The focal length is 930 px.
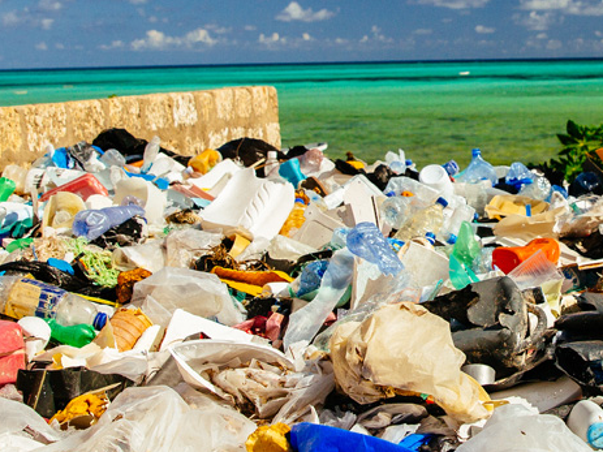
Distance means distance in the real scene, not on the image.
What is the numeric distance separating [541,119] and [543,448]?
26.8m

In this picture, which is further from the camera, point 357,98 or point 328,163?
point 357,98

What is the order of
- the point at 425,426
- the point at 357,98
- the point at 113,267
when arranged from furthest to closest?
the point at 357,98
the point at 113,267
the point at 425,426

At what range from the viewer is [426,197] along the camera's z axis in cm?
484

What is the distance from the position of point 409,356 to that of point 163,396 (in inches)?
25.5

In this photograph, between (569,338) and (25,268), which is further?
(25,268)

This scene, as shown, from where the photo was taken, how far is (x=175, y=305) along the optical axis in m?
3.45

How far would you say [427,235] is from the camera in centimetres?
434

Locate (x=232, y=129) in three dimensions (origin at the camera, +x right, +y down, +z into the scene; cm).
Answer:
(-50, -75, 750)

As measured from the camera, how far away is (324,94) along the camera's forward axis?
4863 cm

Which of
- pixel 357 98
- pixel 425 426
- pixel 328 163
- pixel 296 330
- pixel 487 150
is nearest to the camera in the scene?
pixel 425 426

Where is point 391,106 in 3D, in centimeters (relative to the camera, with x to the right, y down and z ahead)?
(355, -467, 3642)

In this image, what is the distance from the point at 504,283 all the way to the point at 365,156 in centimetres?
1436

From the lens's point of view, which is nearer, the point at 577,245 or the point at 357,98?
the point at 577,245

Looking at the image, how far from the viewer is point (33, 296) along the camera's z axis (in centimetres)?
338

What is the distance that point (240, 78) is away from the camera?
7984 centimetres

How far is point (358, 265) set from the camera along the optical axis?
3.36 metres

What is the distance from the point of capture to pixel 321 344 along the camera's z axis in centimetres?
312

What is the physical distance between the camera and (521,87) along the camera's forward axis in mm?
52210

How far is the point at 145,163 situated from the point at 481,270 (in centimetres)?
246

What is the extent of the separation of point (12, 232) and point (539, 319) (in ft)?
8.38

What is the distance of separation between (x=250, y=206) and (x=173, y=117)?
2.32 meters

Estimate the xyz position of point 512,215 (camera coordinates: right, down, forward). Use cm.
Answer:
(107, -6, 465)
